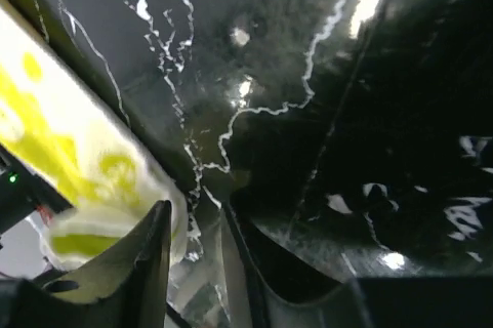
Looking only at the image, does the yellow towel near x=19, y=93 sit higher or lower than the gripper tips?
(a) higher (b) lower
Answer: a
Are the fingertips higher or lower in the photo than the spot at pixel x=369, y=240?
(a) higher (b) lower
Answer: a
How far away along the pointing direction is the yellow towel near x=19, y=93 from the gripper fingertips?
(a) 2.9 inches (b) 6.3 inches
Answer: a
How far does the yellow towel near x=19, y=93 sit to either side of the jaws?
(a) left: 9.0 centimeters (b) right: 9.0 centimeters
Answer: a
